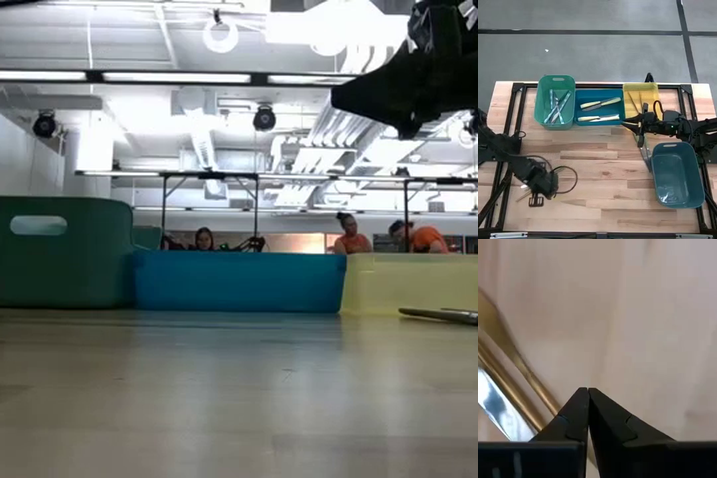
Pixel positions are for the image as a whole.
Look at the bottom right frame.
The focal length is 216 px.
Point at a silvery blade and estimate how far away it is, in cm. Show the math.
Position in the image: (485, 395)
Endpoints: (483, 408), (502, 392)
Size in the image = √((502 − 483)² + (408 − 392)²) = 25 px
Physical size ≈ 1.9 cm
Depth = focal length × physical size ÷ size in the image = 216 × 1.9 ÷ 25 = 16.4 cm
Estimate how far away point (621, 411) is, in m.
0.077
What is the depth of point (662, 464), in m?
0.039
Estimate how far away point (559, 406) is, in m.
0.169
